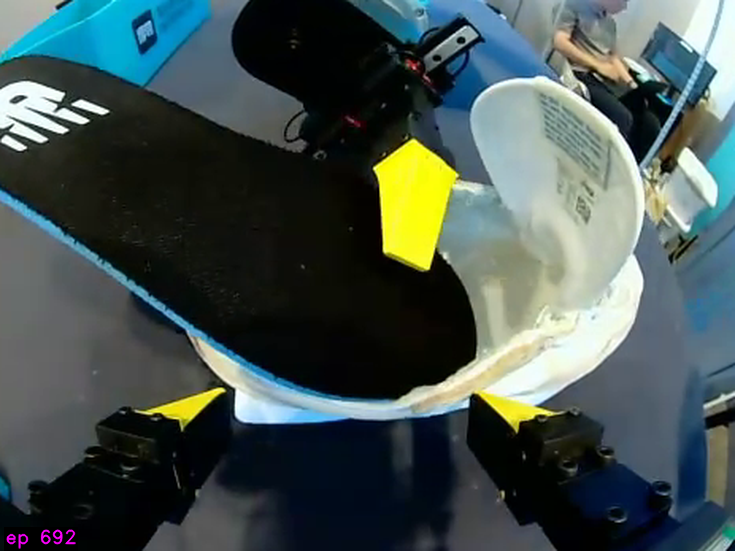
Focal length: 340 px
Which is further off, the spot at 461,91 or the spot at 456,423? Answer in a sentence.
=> The farther one is the spot at 461,91.
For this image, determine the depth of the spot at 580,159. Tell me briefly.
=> Depth: 3.5 inches.
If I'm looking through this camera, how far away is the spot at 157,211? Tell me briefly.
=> Roughly 2.8 inches.
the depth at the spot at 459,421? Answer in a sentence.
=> I'd say 7.3 inches.
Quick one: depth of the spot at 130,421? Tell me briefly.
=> Close to 2.5 inches.
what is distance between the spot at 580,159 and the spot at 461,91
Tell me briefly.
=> Around 13.2 inches.
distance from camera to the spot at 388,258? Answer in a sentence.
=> I'd estimate 4.5 inches.
